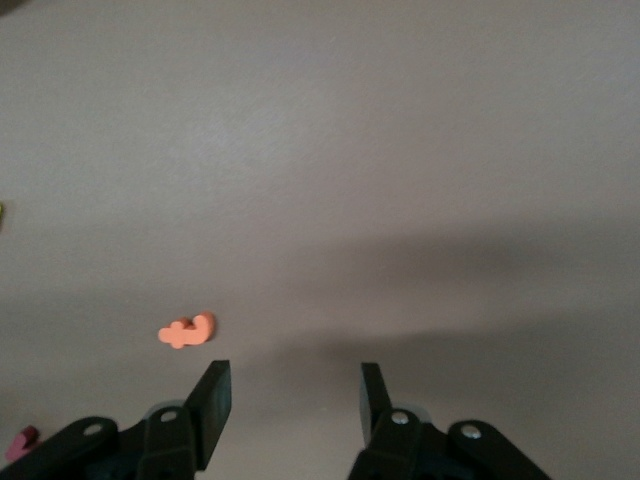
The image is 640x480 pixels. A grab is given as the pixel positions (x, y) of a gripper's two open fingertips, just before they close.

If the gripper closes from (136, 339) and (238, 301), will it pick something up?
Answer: Yes

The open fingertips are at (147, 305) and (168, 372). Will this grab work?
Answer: No

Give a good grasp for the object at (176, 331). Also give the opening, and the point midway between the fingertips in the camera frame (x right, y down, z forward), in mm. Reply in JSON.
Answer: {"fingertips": [[179, 298], [198, 359]], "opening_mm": 38, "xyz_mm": [-79, 52, 228]}

